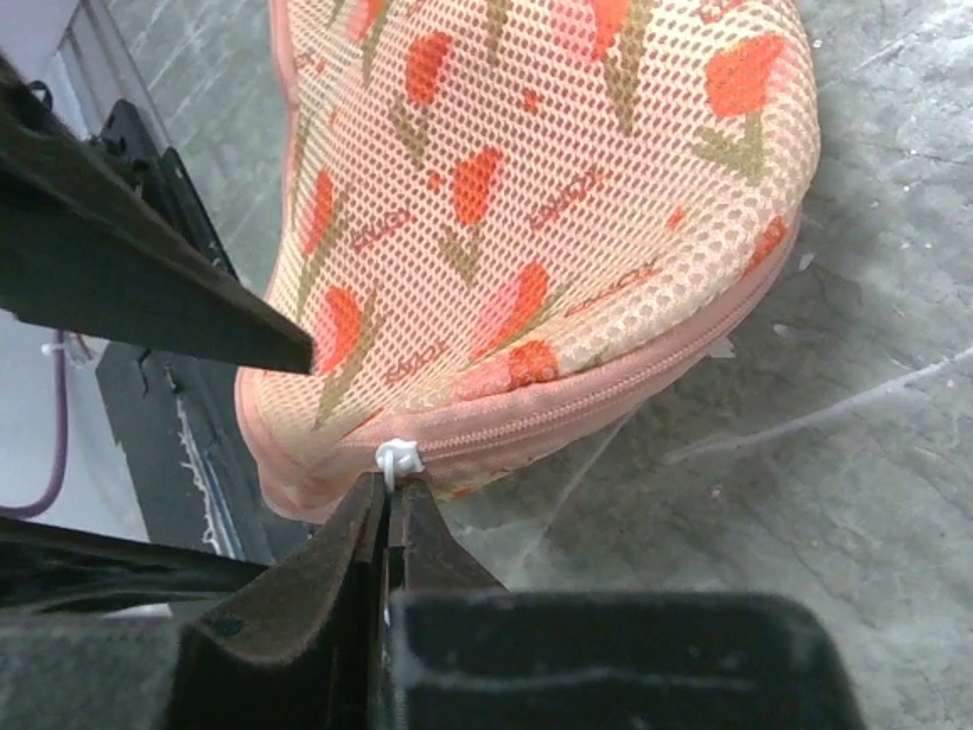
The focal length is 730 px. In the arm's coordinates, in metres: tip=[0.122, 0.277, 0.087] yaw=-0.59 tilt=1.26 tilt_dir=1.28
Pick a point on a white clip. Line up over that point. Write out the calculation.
White clip: pixel (397, 456)
Spot straight below the gripper: (595, 525)
Gap right in the picture ~ 0.008 m (measured in the arm's xy plane; from this camera angle, the point appears left of the landing spot)
Gap up in the picture ~ 0.006 m
Picture right, in the arm's axes = (cos(yaw), sin(yaw)) = (cos(-0.59), sin(-0.59)) = (0.831, -0.556)
Picture up, in the arm's axes = (-sin(yaw), cos(yaw)) = (0.556, 0.831)
Move = gap right * picture right + gap up * picture up = 0.008 * (0.831, -0.556) + 0.006 * (0.556, 0.831) = (0.010, 0.001) m
Goal = tip + move = (0.122, 0.277) + (0.010, 0.001) = (0.132, 0.278) m
Length of the move = sqrt(0.010**2 + 0.001**2) = 0.010 m
Lined up already (within 0.02 m)? 0.010 < 0.02, so yes
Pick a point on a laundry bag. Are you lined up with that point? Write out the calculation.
Laundry bag: pixel (550, 152)
Spot straight below the gripper: (595, 525)
Gap right in the picture ~ 0.020 m (measured in the arm's xy plane; from this camera angle, the point appears left of the landing spot)
Gap up in the picture ~ 0.089 m
Picture right, in the arm's axes = (cos(yaw), sin(yaw)) = (cos(-0.59), sin(-0.59)) = (0.831, -0.556)
Picture up, in the arm's axes = (-sin(yaw), cos(yaw)) = (0.556, 0.831)
Move = gap right * picture right + gap up * picture up = 0.020 * (0.831, -0.556) + 0.089 * (0.556, 0.831) = (0.066, 0.063) m
Goal = tip + move = (0.122, 0.277) + (0.066, 0.063) = (0.188, 0.340) m
Length of the move = sqrt(0.066**2 + 0.063**2) = 0.091 m
Lined up (within 0.02 m)? 0.091 >= 0.02, so no
